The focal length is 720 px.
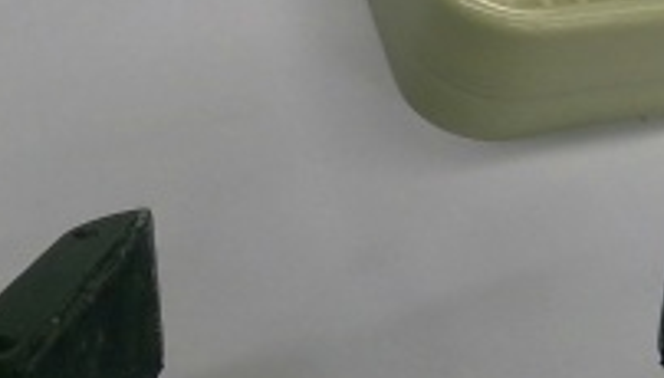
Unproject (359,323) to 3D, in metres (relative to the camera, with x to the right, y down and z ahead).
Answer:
(0.005, 0.026, 0.135)

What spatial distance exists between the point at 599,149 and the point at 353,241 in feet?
0.204

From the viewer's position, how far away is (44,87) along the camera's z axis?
0.532ft

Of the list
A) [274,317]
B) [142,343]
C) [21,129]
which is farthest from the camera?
[21,129]

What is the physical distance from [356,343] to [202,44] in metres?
0.083

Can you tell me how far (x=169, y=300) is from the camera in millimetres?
136

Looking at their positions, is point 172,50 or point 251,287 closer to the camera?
point 251,287

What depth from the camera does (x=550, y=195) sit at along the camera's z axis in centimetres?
15.4

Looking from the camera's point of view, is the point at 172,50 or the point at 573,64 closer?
the point at 573,64

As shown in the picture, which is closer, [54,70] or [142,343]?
[142,343]

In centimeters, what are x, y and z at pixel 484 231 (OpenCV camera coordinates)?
(3.2, 0.9, 14.8)

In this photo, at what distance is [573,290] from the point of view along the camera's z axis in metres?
0.141

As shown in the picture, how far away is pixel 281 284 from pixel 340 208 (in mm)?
21

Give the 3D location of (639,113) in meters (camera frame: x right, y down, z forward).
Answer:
(0.071, -0.017, 0.165)

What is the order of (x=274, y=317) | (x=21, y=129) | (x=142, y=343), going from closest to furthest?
(x=142, y=343) < (x=274, y=317) < (x=21, y=129)

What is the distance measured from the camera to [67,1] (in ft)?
0.583

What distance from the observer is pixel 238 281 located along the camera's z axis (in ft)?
0.454

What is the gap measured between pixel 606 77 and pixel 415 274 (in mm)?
60

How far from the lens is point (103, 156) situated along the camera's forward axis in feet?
0.500

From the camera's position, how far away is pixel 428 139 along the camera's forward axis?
0.160 metres

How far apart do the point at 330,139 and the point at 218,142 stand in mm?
24

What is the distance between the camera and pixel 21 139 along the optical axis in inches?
6.06

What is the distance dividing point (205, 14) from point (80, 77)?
0.034 meters
